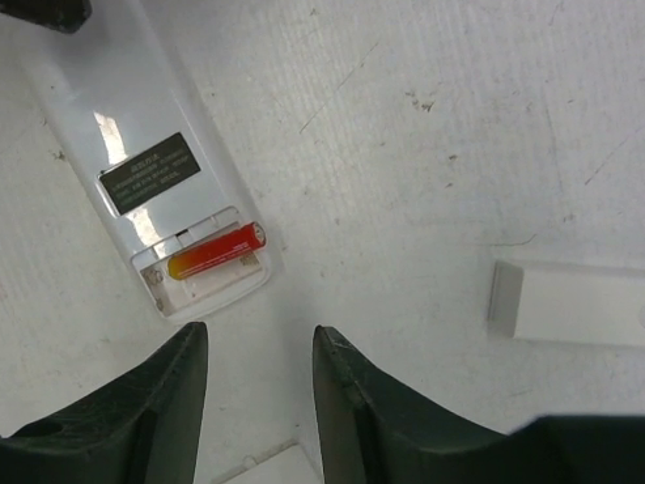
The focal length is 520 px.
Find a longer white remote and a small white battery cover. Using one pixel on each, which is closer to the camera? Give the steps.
Longer white remote: pixel (592, 305), depth ≈ 19.8 cm
Small white battery cover: pixel (271, 479), depth ≈ 23.6 cm
Depths: 19.8 < 23.6
Closer to the camera: longer white remote
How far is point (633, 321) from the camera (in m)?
0.20
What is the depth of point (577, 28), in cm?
20.5
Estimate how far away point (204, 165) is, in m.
0.20
